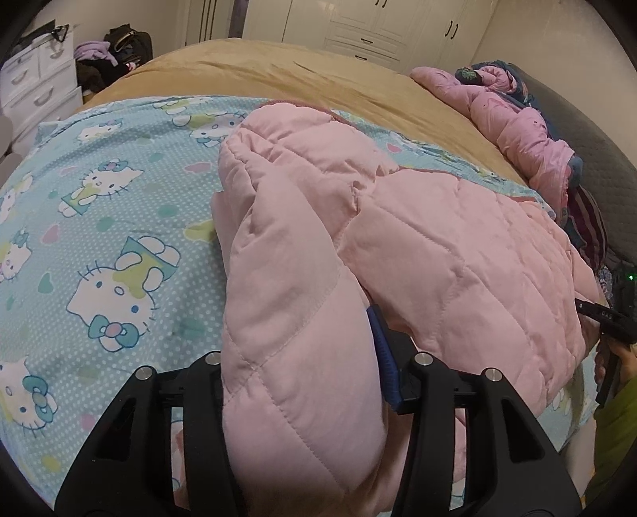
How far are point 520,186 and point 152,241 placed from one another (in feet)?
2.998

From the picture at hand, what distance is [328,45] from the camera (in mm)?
1711

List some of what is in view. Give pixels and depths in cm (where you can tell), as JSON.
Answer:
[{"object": "tan blanket", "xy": [319, 76], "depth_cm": 63.0}, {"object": "pink quilted jacket", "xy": [438, 247], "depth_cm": 11.0}, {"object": "cartoon-cat bedsheet", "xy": [100, 223]}]

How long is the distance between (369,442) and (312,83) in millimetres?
711

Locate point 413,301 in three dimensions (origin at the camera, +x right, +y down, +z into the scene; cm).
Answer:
(4.5, 2.3, 10.9)

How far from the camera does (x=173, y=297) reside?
16.6 centimetres

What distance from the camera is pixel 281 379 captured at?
0.207ft

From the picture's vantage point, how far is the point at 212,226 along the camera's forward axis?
21.4 cm

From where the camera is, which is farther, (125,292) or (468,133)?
(468,133)

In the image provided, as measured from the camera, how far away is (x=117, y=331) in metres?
0.133

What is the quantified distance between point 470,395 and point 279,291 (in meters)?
0.074

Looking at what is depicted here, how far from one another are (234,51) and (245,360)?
1.151 metres

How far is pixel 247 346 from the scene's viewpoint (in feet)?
0.226

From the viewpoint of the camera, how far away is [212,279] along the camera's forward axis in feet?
0.605

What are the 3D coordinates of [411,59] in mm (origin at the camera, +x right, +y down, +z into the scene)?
(946, -1994, 1789)

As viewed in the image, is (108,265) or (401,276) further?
(108,265)

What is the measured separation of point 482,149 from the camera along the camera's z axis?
2.230 ft

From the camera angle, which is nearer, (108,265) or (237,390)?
(237,390)
